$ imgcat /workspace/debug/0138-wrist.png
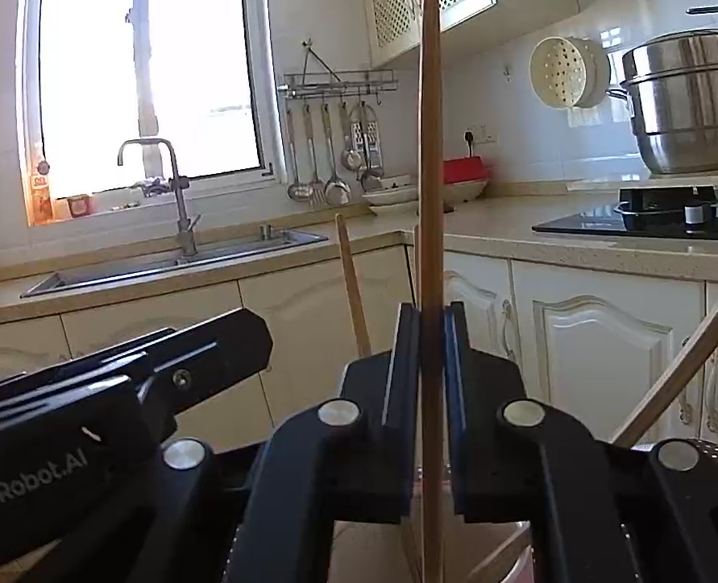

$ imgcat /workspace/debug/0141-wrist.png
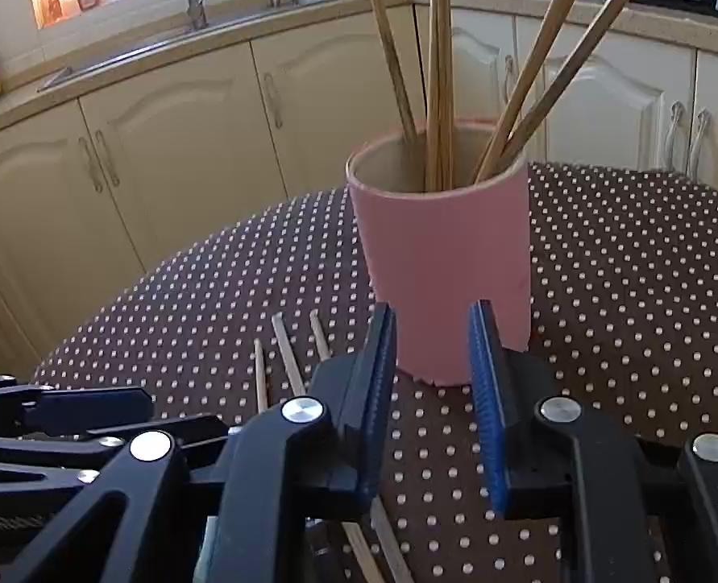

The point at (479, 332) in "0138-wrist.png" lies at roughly 1.06m from the camera.
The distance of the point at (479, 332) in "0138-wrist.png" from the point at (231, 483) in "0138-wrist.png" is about 1.02m.
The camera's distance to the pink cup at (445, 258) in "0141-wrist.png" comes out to 0.20m.
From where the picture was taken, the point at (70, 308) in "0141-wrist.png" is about 1.18m away.
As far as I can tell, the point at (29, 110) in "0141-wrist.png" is 0.90m from the camera.
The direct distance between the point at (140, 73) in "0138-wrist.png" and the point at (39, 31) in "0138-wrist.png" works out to 0.46m.
